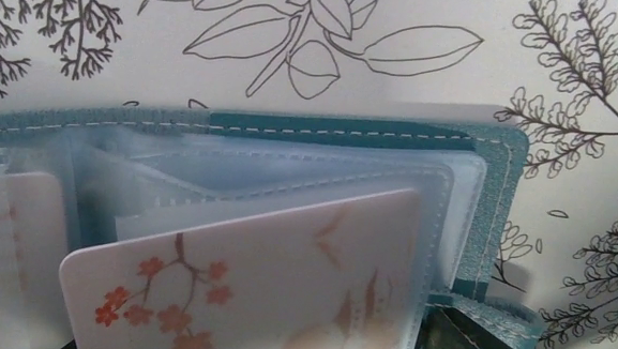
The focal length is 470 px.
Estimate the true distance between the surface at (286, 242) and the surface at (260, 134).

20 millimeters.

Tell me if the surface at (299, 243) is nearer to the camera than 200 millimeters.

Yes.

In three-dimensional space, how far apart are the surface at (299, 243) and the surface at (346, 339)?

23 millimeters.

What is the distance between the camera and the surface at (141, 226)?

81 millimeters.

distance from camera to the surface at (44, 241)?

80 millimeters.

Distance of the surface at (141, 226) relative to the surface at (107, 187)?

9 millimeters.

